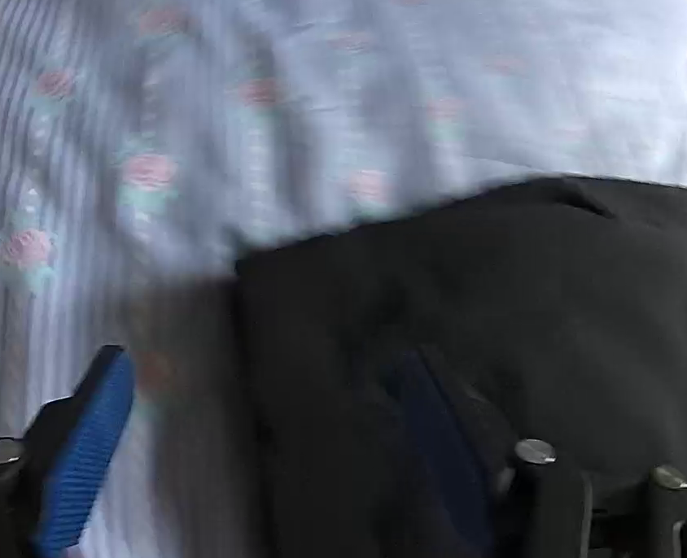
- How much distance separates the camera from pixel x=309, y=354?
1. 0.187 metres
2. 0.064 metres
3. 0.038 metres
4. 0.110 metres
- 1
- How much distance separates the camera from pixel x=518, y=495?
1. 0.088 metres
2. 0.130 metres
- 1
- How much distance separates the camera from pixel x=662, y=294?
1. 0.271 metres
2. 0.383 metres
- 1
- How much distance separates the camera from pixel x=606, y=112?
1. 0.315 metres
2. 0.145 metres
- 1
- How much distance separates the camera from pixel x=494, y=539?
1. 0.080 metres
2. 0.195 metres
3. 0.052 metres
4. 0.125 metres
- 1
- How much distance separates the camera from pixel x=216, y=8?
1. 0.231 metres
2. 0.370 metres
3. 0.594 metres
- 1
